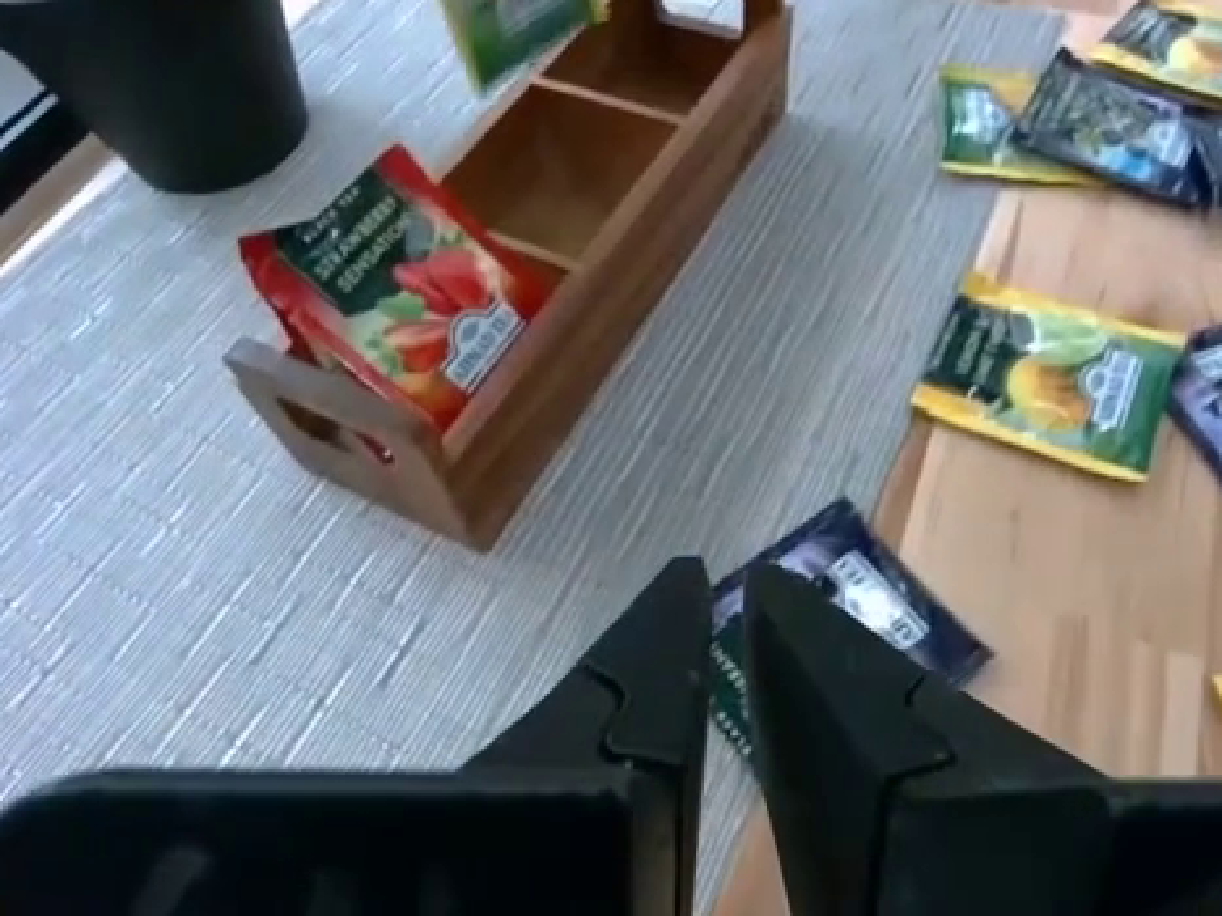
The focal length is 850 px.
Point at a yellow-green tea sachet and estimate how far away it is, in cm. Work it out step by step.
Location: (1047, 375)
Opposite edges: (937, 343), (1162, 411)
Apparent size = sqrt((1162 - 937)^2 + (411 - 343)^2) = 235 px
Real size: about 7.6 cm
Depth = focal length * real size / apparent size = 850 * 7.6 / 235 = 27.5 cm
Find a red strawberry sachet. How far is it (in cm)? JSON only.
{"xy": [406, 297], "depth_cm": 25.3}
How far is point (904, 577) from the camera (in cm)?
25.5
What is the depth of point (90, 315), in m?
0.34
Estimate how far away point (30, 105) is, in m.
0.39
